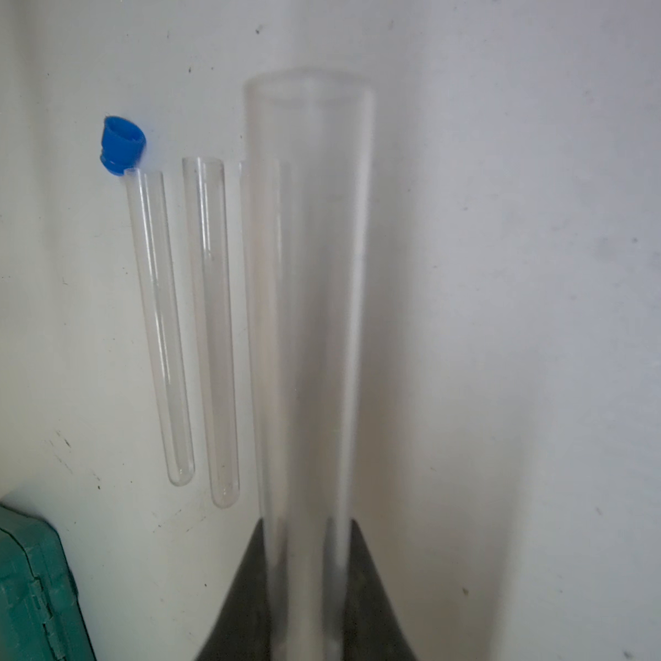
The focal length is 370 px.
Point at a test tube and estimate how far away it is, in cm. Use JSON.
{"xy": [145, 189], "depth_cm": 17.4}
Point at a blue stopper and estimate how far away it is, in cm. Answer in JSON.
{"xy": [123, 141], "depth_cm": 16.1}
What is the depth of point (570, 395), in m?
0.098
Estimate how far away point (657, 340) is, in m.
0.087
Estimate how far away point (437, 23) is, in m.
0.097
